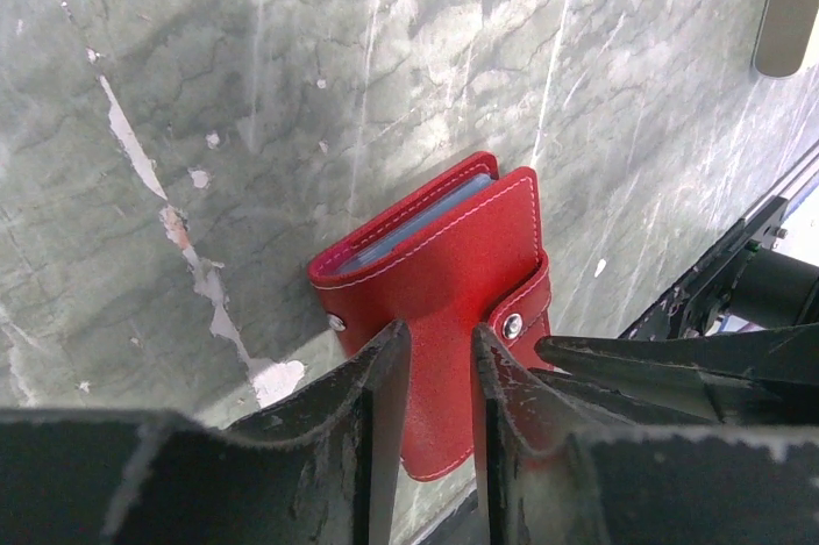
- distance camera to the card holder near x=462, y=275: 6 inches
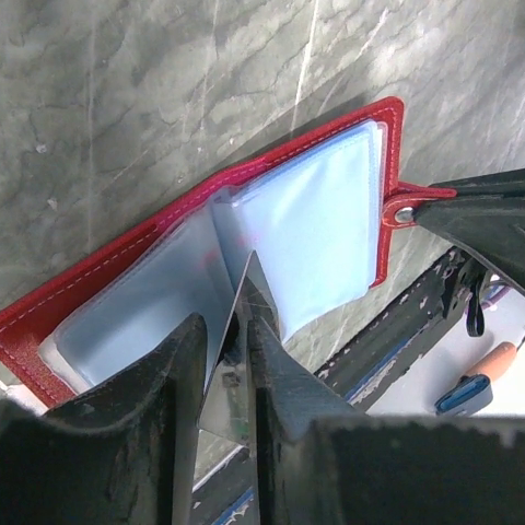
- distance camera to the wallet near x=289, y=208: 6 inches
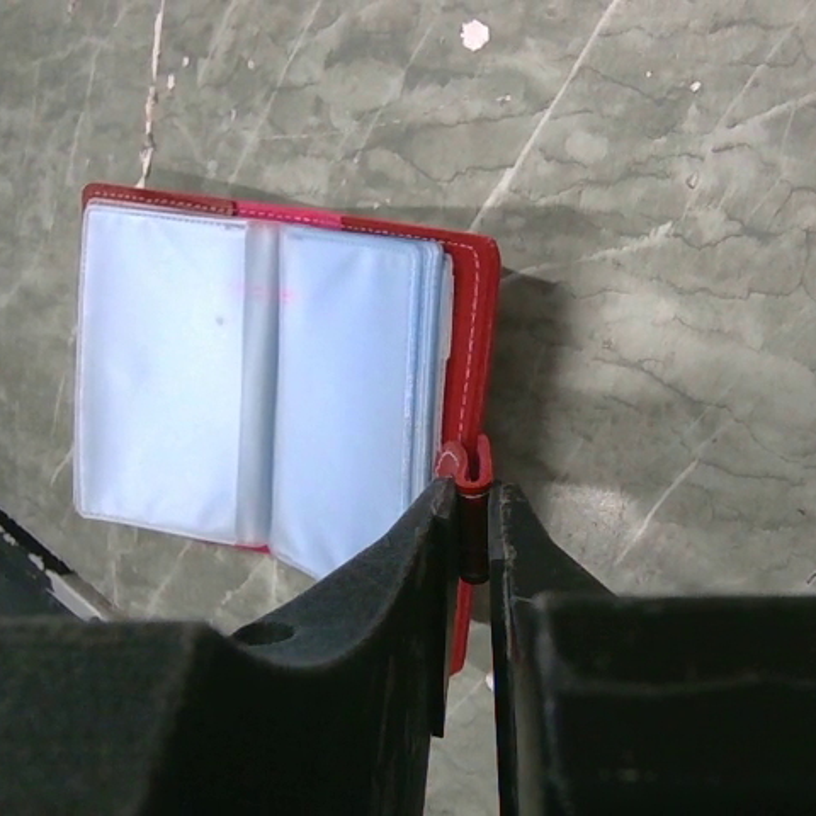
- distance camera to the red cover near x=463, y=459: 7 inches
